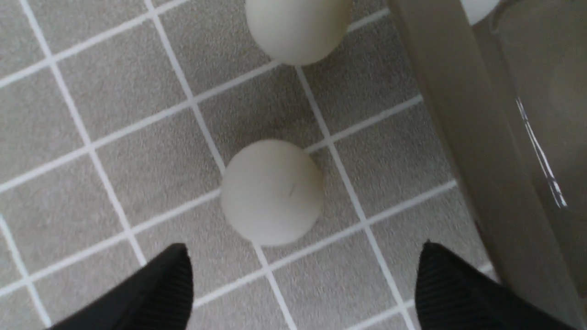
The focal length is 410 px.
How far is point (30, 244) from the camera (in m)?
0.182
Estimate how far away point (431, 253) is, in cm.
10.8
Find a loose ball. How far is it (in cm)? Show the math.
Position in the image: (271, 192)
Opposite edges: (238, 152), (306, 233)
Size in the image = √((306 − 238)² + (233 − 152)²) = 106 px
Physical size ≈ 3.9 cm
Depth = focal length × physical size / size in the image = 410 × 3.9 / 106 = 15.1 cm
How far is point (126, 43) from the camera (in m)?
0.181
